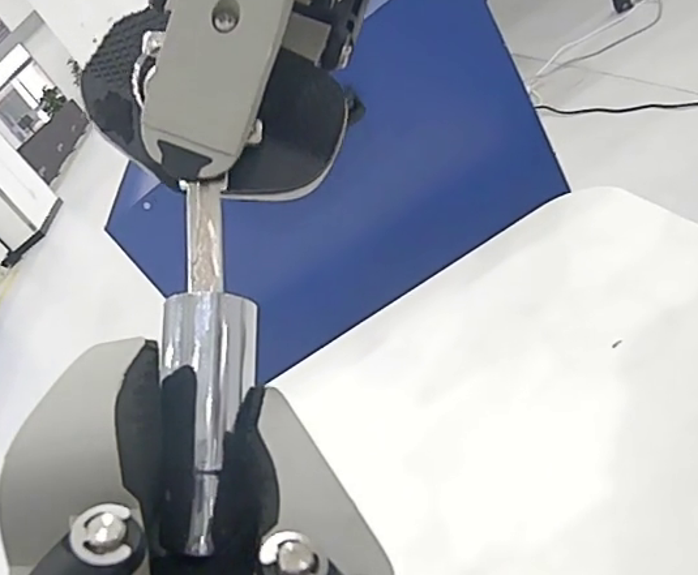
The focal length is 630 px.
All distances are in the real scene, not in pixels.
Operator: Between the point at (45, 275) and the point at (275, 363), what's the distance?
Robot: Around 469 centimeters.
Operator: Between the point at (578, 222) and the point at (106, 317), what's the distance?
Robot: Around 293 centimeters.
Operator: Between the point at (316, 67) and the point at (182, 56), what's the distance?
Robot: Around 4 centimeters.
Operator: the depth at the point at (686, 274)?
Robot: Around 47 centimeters.
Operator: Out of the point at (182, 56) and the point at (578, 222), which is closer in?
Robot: The point at (182, 56).
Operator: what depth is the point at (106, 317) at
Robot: Around 313 centimeters.
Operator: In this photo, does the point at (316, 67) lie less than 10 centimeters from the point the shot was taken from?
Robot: No.
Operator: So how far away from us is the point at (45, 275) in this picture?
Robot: Around 478 centimeters.
